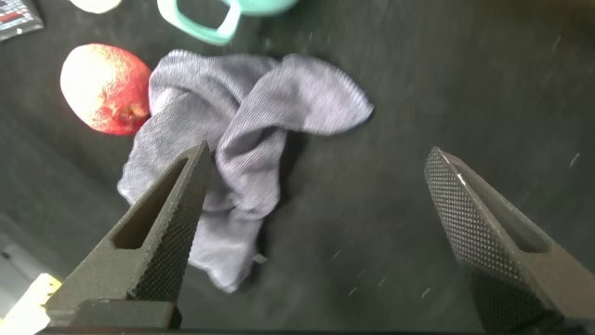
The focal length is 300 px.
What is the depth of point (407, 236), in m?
0.224
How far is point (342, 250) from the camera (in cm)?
24.3
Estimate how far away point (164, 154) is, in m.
0.201
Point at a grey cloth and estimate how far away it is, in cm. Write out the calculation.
Position in the image: (230, 100)
Edge pixels: (150, 80), (277, 177)
Apparent size = √((277 - 150)² + (177 - 80)²) = 160 px
True size ≈ 12.3 cm
Distance = focal length × true size / apparent size = 300 × 12.3 / 160 = 23.1 cm
